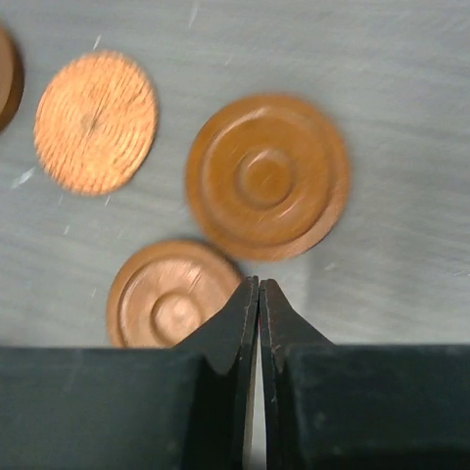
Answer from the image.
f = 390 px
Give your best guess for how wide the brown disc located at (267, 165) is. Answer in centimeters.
Just about 10.9 centimeters.

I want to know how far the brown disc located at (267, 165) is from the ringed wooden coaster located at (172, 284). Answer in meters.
It comes to 0.103 meters.

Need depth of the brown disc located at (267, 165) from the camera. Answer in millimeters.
249 millimeters, roughly.

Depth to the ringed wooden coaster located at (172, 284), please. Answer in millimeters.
The ringed wooden coaster located at (172, 284) sits about 265 millimeters away.

